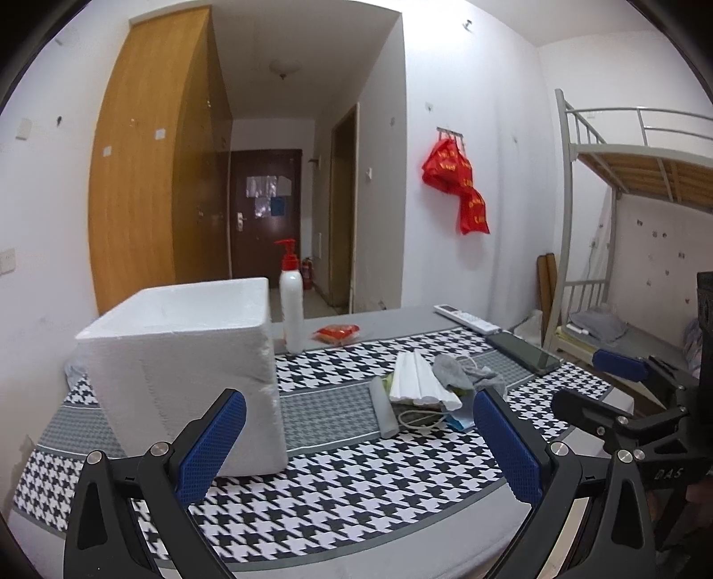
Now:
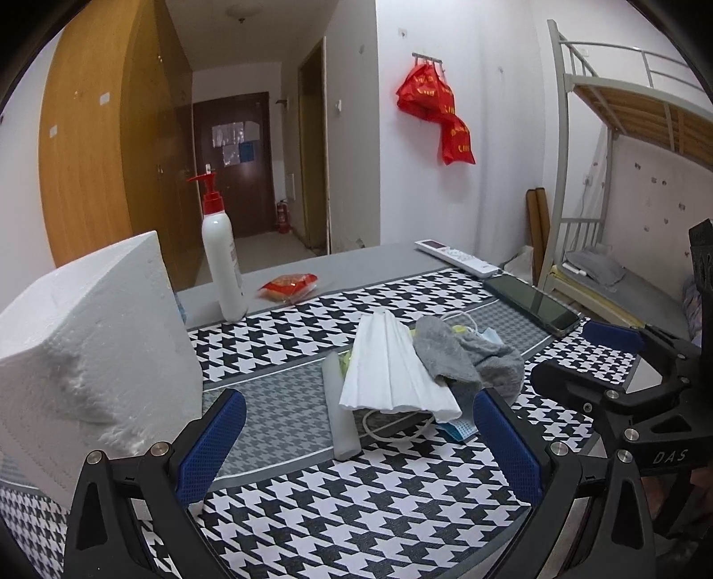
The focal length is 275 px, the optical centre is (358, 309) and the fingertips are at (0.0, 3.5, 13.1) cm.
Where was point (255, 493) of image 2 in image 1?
[326, 456]
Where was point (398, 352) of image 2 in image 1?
[423, 371]
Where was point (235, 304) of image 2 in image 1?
[298, 341]
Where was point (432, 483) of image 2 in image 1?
[444, 453]
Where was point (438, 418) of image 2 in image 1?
[447, 411]
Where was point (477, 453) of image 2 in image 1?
[473, 438]
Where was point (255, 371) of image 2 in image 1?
[318, 387]
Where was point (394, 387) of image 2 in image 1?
[422, 388]
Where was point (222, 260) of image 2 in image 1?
[294, 307]
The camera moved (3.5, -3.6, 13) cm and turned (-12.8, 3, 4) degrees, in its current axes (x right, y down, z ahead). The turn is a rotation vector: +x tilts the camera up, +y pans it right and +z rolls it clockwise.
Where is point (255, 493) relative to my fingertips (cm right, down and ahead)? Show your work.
In image 1: (326, 456)
Lens distortion: too large to triangulate
Depth by eye ≈ 15.6 cm
Right of the camera ≈ -7.5 cm
Down from the camera ≈ 13.3 cm
From the fingertips = (right, down, depth) − fingertips = (-7.5, 13.3, 15.6) − (0.0, 3.5, 13.1) = (-7.5, 9.8, 2.5) cm
Between the fingers? no
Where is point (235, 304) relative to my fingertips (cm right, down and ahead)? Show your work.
In image 1: (298, 341)
Lens distortion: too large to triangulate
Depth by eye ≈ 33.9 cm
Right of the camera ≈ -16.4 cm
Down from the camera ≈ -0.7 cm
From the fingertips = (right, down, depth) − fingertips = (-16.4, -0.7, 33.9) − (0.0, 3.5, 13.1) = (-16.4, -4.2, 20.8) cm
Between the fingers? no
